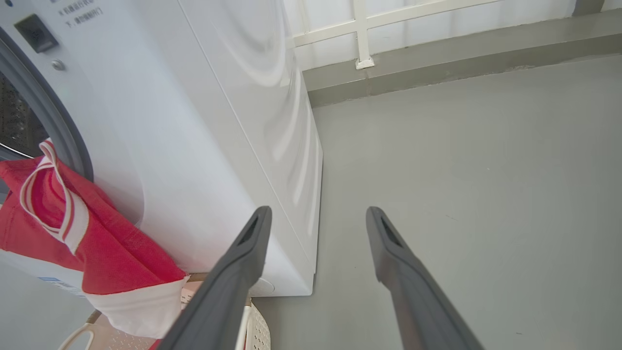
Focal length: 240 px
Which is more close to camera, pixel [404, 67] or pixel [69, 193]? pixel [69, 193]
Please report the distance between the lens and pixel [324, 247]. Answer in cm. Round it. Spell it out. fifty-three centimetres
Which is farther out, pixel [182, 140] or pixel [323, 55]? pixel [323, 55]
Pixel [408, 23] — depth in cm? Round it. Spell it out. one hundred two centimetres
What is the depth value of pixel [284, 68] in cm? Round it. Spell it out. forty-three centimetres
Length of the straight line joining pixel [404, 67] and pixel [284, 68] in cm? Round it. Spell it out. seventy-one centimetres
